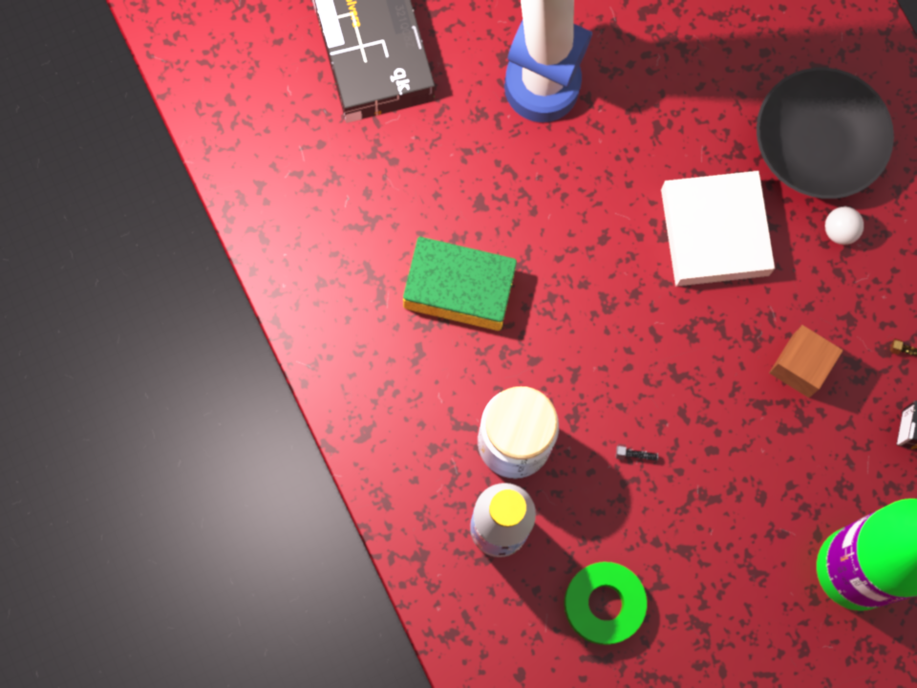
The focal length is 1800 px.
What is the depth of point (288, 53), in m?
1.72
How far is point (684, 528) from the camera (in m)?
1.63
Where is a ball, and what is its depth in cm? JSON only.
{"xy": [844, 225], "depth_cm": 166.4}
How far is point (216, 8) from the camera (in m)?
1.73
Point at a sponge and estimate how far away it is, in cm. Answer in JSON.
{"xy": [458, 283], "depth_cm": 163.6}
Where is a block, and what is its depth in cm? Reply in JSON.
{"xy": [805, 361], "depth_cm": 162.6}
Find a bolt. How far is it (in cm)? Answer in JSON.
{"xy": [634, 453], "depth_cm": 163.8}
